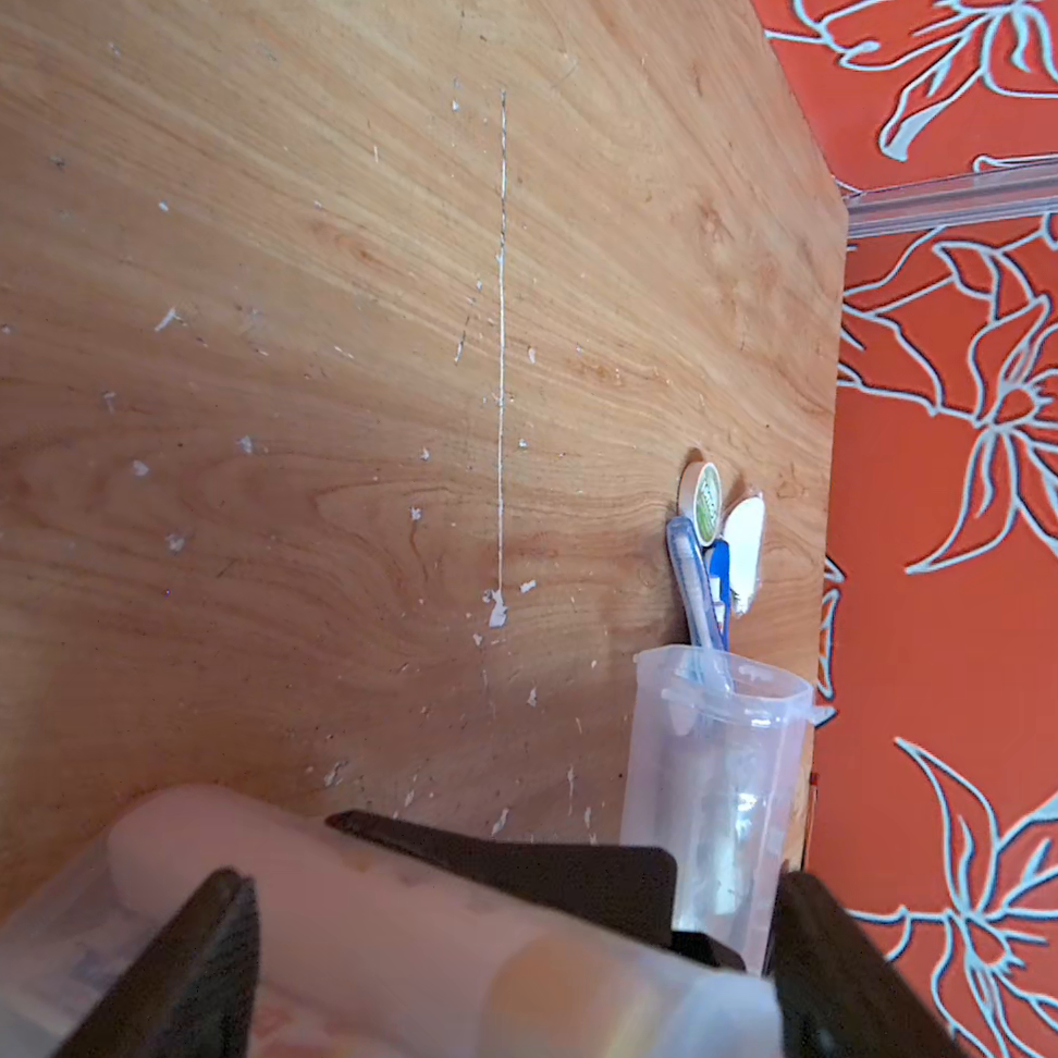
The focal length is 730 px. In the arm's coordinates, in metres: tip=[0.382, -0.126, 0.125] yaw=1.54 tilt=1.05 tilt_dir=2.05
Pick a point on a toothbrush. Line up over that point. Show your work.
Toothbrush: at (698, 589)
Spot straight below the gripper: (100, 741)
Error right in the picture ≈ 0.302 m
Error up in the picture ≈ -0.006 m, ignoring height (the point only appears above the landing spot because of the viewpoint)
Picture right, in the arm's axes = (cos(yaw), sin(yaw)) = (cos(1.54), sin(1.54)) = (0.031, 1.000)
Picture up, in the arm's axes = (-sin(yaw), cos(yaw)) = (-1.000, 0.031)
Move = error right × picture right + error up × picture up = 0.302 × (0.031, 1.000) + (-0.006) × (-1.000, 0.031) = (0.015, 0.302) m
New position = tip + move = (0.382, -0.126) + (0.015, 0.302) = (0.397, 0.176) m
Distance to move = √(0.015² + 0.302²) = 0.302 m
Lined up to begin with (within 0.02 m)? 0.302 ≥ 0.02, so no
